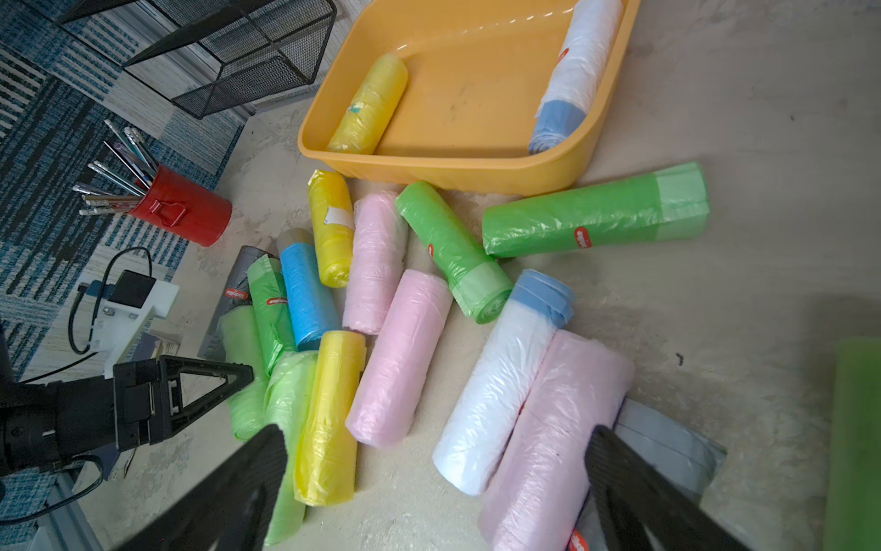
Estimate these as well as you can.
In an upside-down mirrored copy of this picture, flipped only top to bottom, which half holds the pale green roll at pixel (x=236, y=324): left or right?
left
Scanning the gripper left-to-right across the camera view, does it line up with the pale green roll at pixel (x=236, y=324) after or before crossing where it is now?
before
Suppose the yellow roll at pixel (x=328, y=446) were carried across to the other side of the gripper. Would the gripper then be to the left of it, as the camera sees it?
yes
